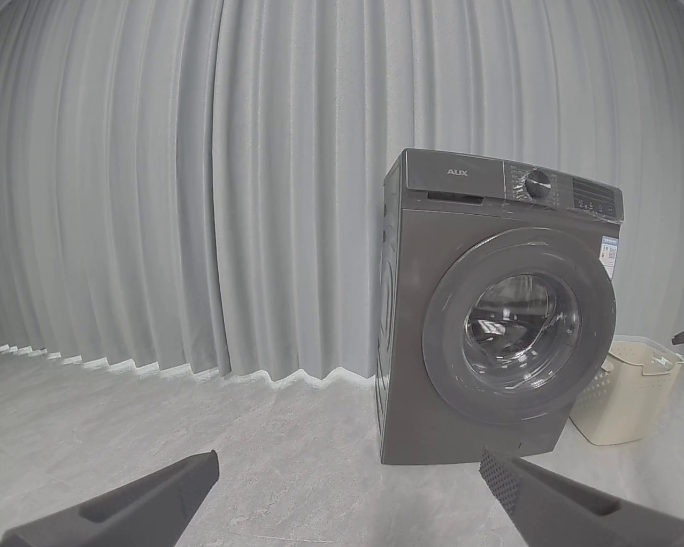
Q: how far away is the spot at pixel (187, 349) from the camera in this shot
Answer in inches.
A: 44.7
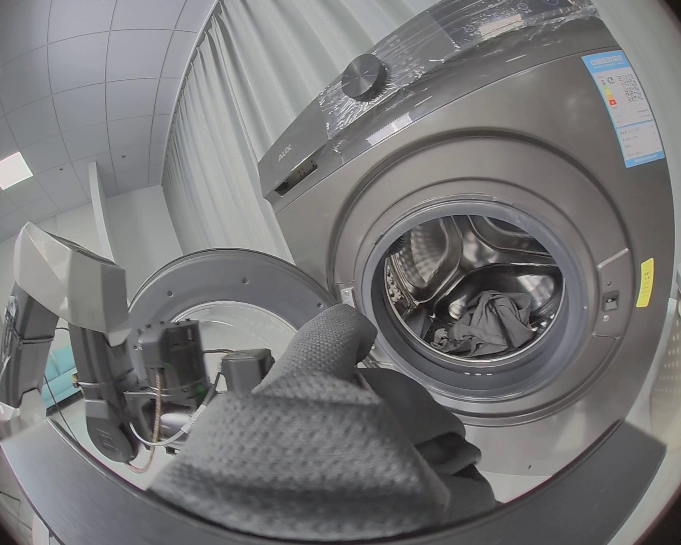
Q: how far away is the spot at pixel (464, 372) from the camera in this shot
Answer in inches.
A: 13.1
